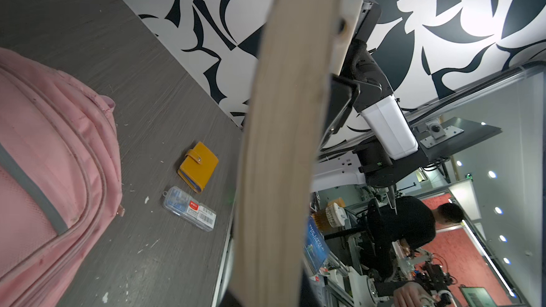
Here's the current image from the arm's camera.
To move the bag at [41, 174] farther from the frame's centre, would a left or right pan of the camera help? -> right
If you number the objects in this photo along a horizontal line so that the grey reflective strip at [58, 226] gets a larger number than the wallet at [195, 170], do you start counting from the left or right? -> right
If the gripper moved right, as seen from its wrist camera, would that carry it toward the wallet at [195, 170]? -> no
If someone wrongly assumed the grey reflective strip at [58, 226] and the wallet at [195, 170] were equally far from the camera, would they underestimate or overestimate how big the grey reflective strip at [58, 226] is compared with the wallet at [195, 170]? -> overestimate
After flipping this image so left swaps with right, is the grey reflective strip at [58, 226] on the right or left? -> right
